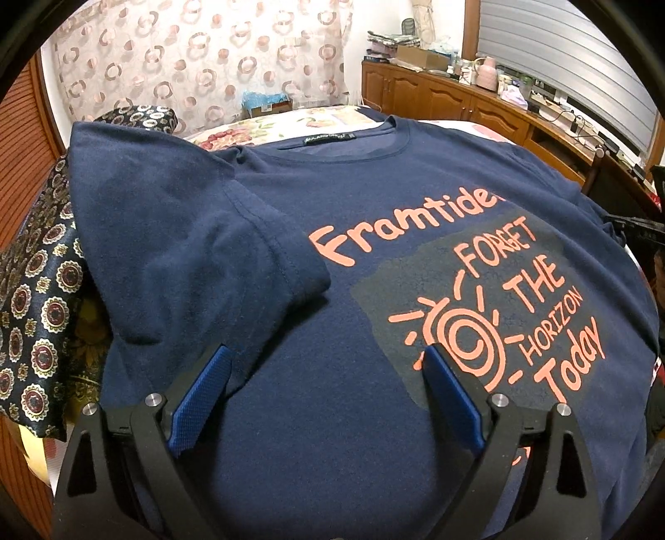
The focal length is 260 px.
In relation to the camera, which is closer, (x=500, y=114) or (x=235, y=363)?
(x=235, y=363)

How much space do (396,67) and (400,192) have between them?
185.2 cm

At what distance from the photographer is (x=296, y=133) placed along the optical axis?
0.94 m

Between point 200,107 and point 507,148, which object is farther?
point 200,107

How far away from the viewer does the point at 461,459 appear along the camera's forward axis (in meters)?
0.08

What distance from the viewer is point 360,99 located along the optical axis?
180.4 centimetres

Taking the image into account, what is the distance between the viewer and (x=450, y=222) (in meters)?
0.17

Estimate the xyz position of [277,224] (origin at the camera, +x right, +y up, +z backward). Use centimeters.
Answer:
(-2.9, 3.2, -14.9)

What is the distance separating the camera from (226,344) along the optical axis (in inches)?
4.33

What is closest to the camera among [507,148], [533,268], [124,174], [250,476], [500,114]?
[250,476]

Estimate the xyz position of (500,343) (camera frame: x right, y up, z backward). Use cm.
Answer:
(9.8, -3.6, -11.7)

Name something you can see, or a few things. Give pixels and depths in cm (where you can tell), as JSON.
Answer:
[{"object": "navy T-shirt", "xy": [374, 435], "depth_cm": 9.5}, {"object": "dark patterned cloth", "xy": [37, 315]}, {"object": "curtain", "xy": [199, 62]}]

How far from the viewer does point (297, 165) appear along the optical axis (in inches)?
8.57

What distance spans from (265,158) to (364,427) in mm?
234

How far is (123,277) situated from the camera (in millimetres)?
93

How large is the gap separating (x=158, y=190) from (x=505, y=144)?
1.356 ft

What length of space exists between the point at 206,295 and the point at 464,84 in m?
1.66

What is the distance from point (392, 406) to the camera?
103 mm
